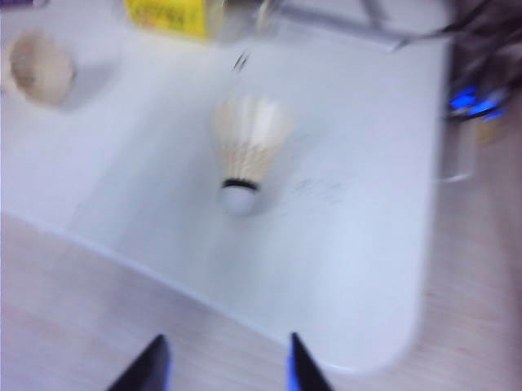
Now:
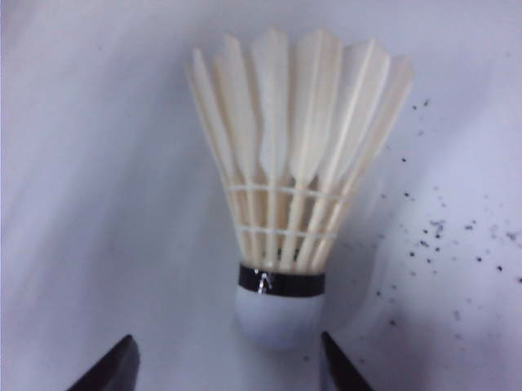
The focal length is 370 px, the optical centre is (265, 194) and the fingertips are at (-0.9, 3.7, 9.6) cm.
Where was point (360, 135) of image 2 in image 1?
[273, 134]
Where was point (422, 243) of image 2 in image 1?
[299, 187]
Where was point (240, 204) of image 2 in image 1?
[226, 155]
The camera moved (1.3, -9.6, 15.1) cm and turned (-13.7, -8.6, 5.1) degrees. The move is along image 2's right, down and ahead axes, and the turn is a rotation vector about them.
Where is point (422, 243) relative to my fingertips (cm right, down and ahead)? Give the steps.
In image 1: (299, 187)
Lens distortion: small
Without the rotation = (299, 187) rotated by (13.7, 8.6, -5.1) degrees = (354, 89)
Shift in y = 89 − 243 = -154 px
Pixels from centre = 89 − 194 = -105 px
Depth = (focal length × move down − pixels from centre × move ahead) / shift = (370 × (-9.6) − (-105) × 15.1) / (-154) = (-3552 − (-1585.5)) / (-154) = -1966.5 / (-154) = 12.8 cm
Right of the camera = (x − centre x) × depth / focal length = (422 − 265) × 12.8 / 370 = 5.4 cm
Down from the camera = (y − centre y) × depth / focal length = (243 − 194) × 12.8 / 370 = 1.7 cm
Offset = (right, down, depth) − fingertips = (5.4, 1.7, 12.8) − (-0.9, 3.7, 9.6) = (6.3, -2.0, 3.2) cm
Between the fingers? no
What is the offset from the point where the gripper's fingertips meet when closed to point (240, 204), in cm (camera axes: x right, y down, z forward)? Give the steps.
In image 1: (226, 155)
Lens distortion: small
Without the rotation = (226, 155) rotated by (13.7, 8.6, -5.1) degrees = (274, 63)
Shift in y = 63 − 204 = -141 px
Pixels from centre = 63 − 194 = -131 px
Depth = (focal length × move down − pixels from centre × move ahead) / shift = (370 × (-9.6) − (-131) × 15.1) / (-141) = (-3552 − (-1978.1)) / (-141) = -1573.9 / (-141) = 11.2 cm
Right of the camera = (x − centre x) × depth / focal length = (240 − 265) × 11.2 / 370 = -0.8 cm
Down from the camera = (y − centre y) × depth / focal length = (204 − 194) × 11.2 / 370 = 0.3 cm
Offset = (right, down, depth) − fingertips = (-0.8, 0.3, 11.2) − (-0.9, 3.7, 9.6) = (0.1, -3.4, 1.6) cm
Between the fingers? no
